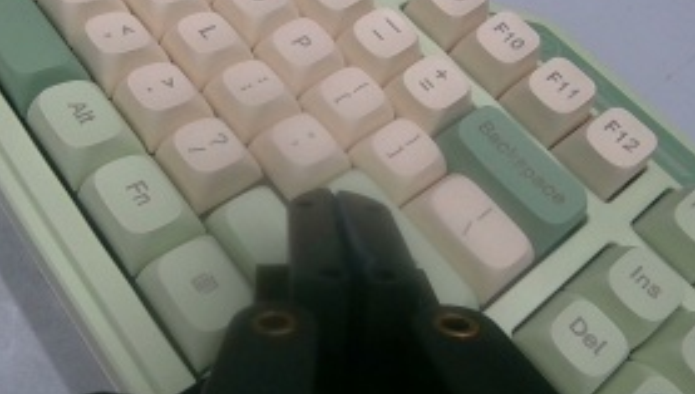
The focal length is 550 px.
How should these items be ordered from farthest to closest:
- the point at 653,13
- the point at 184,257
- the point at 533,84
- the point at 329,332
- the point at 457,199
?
the point at 653,13, the point at 533,84, the point at 457,199, the point at 184,257, the point at 329,332

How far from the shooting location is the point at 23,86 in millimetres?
114

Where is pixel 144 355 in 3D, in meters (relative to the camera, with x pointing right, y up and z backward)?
(-0.038, -0.029, -0.097)

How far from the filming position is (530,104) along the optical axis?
0.14 metres

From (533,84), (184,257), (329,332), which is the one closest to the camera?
(329,332)

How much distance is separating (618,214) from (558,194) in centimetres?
2.1

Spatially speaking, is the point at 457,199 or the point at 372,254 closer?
the point at 372,254

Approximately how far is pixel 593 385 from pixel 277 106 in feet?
0.29

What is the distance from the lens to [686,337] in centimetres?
11.7

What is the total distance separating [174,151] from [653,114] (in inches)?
5.17

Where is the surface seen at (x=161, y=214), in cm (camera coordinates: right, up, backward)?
(-3.7, -0.3, -10.4)

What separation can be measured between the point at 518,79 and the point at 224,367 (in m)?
0.12

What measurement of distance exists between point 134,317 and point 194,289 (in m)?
0.01

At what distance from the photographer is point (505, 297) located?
0.398ft

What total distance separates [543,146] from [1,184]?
12.8 cm

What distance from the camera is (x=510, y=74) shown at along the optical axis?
0.15 metres

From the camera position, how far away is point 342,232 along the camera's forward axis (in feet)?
0.29

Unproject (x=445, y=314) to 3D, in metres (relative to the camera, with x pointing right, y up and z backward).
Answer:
(0.013, -0.016, -0.074)

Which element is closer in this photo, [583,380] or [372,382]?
[372,382]

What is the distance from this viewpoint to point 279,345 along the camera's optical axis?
6.7 centimetres

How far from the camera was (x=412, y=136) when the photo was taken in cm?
13.0

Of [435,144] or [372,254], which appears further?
[435,144]

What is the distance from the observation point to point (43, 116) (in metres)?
0.11
